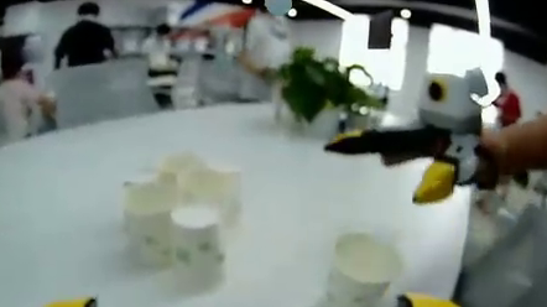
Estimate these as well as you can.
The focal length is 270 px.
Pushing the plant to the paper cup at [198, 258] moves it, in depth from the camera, closer
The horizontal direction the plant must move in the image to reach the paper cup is left.
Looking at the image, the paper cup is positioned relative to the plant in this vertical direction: down.
